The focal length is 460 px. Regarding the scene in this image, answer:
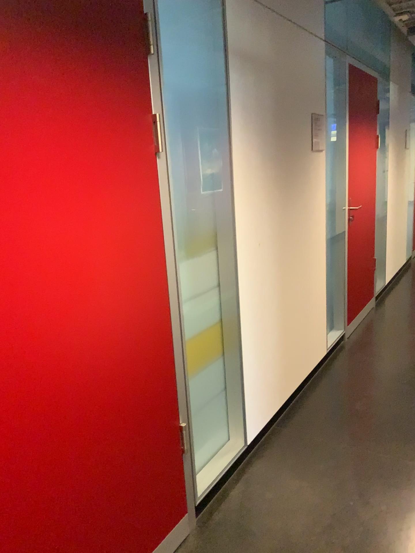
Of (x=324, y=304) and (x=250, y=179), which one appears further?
(x=324, y=304)

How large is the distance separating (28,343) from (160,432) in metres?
0.72

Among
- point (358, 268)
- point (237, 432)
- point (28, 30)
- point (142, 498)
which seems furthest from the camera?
point (358, 268)

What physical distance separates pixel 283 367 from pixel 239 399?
0.52 m

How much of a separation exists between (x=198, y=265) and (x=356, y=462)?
123 cm

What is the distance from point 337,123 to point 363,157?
28.5 inches

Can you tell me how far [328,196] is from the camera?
319 cm

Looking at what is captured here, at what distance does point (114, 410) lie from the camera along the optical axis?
1.46 m

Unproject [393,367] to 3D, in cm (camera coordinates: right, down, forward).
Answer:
(129, 67, 317)

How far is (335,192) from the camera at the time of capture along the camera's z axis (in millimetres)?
3299

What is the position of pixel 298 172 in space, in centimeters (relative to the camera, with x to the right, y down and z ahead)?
(54, -57, 269)

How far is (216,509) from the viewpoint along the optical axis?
1986 mm

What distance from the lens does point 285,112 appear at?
2453 mm

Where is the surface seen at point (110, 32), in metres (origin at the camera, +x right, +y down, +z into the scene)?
(-0.28, -0.69, 1.34)

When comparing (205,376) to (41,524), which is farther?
(205,376)

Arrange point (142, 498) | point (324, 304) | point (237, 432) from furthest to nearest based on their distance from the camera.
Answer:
point (324, 304) > point (237, 432) > point (142, 498)

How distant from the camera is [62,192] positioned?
4.01ft

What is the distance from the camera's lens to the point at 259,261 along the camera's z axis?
2.27 meters

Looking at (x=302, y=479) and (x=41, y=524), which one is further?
(x=302, y=479)

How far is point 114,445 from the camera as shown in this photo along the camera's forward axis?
1.47 m

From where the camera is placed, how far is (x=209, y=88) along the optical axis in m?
1.91

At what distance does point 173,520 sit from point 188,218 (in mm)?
1199

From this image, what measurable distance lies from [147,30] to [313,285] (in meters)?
2.03
